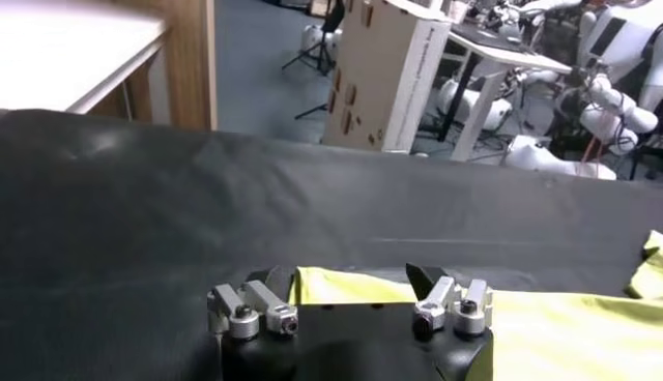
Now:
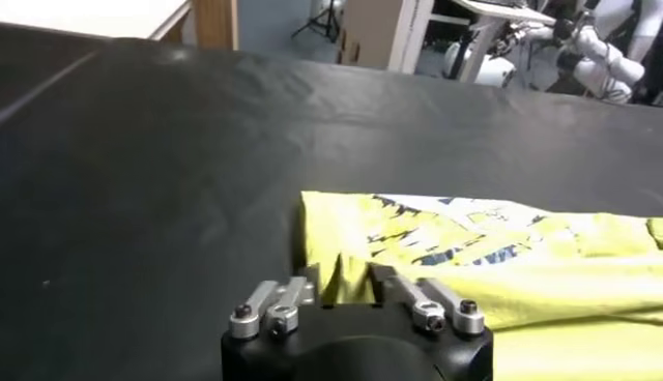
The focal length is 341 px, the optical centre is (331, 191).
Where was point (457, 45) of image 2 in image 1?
[453, 82]
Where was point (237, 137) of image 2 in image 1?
[167, 344]
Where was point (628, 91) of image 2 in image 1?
[636, 139]
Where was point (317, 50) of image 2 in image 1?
[309, 84]
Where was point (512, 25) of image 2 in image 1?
[516, 68]
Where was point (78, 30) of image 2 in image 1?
out of view
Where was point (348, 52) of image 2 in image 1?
[343, 93]
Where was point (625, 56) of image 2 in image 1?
[637, 105]
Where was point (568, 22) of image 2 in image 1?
[580, 69]
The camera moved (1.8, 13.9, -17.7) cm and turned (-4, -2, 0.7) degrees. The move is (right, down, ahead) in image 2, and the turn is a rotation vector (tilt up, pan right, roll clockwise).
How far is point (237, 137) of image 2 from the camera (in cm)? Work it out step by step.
In image 1: (167, 344)
Lens distortion: small
Without the rotation = (167, 344) rotated by (4, 2, -0.7) degrees = (187, 316)
Parallax in y = 316 - 137 = 179 px
Pixels from centre = 316 - 191 = 125 px
Depth = (focal length * move down - pixels from centre * move ahead) / parallax = (341 * 13.9 - 125 * (-17.7)) / 179 = (4739.9 - (-2212.5)) / 179 = 6952.4 / 179 = 38.8 cm
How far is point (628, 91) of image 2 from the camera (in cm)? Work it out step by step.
In image 1: (636, 139)
Lens distortion: small
Without the rotation = (636, 139) rotated by (4, 2, -0.7) degrees = (662, 108)
Parallax in x = 662 - 628 = 34 px
Pixels from centre = 662 - 331 = 331 px
Depth = (focal length * move right - pixels from centre * move ahead) / parallax = (341 * 1.8 - 331 * (-17.7)) / 34 = (613.8 - (-5858.7)) / 34 = 6472.5 / 34 = 190.4 cm
